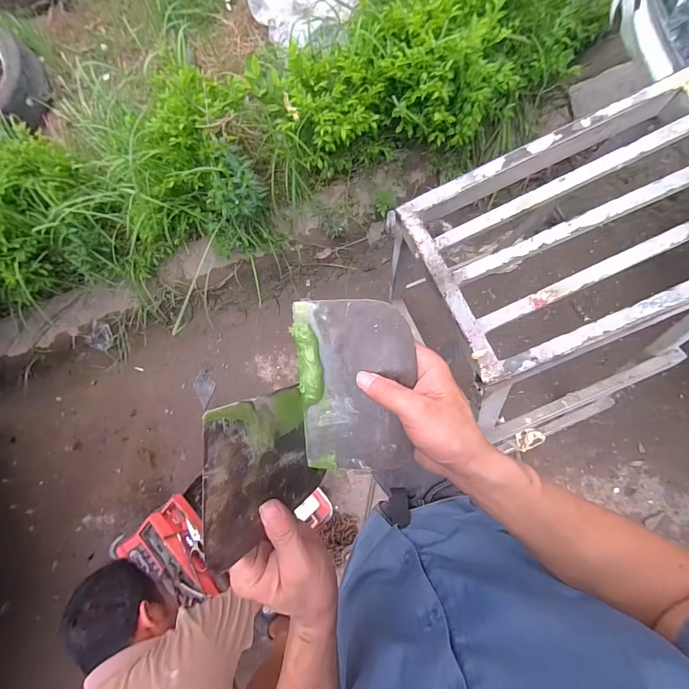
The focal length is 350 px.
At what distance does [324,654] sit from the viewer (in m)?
0.297

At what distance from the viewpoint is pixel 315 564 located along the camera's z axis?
271 millimetres

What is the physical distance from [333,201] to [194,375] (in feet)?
3.351

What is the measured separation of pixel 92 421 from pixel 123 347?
14.92 inches

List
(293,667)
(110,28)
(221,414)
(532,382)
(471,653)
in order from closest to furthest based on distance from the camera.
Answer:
(221,414) < (471,653) < (293,667) < (532,382) < (110,28)

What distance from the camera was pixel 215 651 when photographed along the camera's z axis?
2.181ft

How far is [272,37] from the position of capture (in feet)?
5.365

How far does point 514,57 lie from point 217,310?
1.541m

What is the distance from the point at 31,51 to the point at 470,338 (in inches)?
108.28

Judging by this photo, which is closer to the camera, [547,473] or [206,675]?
[206,675]

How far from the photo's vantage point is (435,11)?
43.92 inches

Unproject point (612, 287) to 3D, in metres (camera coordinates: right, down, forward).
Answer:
(1.020, -0.218, 1.334)

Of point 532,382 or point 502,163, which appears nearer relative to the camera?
point 502,163

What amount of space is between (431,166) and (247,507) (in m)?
1.582

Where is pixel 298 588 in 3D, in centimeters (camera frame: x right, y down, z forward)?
(-3.5, 18.6, 26.4)

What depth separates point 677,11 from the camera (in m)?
0.637

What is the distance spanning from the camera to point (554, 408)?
0.714m

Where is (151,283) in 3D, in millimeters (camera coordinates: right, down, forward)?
(-880, -276, 1574)

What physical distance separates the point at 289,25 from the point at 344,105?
0.833 m

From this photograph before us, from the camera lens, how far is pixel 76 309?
1.720 metres

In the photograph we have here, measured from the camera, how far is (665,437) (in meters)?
1.225

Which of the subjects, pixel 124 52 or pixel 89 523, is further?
pixel 124 52

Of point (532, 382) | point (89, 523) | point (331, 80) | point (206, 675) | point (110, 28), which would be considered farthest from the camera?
point (110, 28)
